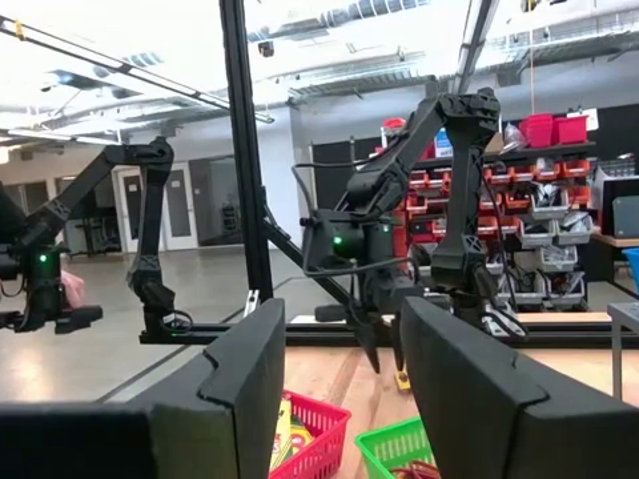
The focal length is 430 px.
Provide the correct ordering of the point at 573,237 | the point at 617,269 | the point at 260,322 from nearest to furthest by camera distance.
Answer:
1. the point at 260,322
2. the point at 573,237
3. the point at 617,269

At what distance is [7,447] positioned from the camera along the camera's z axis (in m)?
0.035

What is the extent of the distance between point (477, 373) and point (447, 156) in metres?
2.318

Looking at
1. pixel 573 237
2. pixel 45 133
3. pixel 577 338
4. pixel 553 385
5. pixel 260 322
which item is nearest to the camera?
pixel 553 385

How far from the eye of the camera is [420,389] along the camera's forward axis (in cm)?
9.3

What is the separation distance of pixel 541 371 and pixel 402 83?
5263 millimetres

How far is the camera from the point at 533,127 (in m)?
2.116

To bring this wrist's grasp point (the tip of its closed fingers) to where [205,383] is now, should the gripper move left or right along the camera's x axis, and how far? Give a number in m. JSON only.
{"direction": "left", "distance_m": 0.022}

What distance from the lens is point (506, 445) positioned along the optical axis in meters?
0.063

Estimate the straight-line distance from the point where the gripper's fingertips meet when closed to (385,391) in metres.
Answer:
0.523

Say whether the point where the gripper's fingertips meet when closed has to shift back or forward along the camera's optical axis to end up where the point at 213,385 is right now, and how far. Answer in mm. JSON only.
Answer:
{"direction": "back", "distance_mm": 47}

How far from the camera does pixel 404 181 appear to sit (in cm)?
59.8

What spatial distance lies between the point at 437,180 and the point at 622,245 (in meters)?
0.852

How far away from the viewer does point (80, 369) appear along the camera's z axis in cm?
285.8

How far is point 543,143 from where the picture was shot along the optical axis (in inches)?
82.61

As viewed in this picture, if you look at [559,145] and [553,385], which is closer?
[553,385]

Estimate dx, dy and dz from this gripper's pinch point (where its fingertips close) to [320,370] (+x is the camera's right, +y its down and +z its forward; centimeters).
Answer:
(-0.5, 18.8, 57.2)

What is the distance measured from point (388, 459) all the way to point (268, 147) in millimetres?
4888

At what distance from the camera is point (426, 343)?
89mm

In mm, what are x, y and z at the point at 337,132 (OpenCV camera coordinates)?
(202, -1241, 5044)

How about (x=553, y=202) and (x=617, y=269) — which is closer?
(x=553, y=202)

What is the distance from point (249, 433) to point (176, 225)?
5.325 meters

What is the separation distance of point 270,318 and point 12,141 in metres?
5.893

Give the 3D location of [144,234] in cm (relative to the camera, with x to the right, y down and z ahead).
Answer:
(-33.8, -0.9, 81.9)

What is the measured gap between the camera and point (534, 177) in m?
2.097

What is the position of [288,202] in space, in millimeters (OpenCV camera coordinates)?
(-374, -428, 5088)

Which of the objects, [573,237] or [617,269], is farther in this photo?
[617,269]
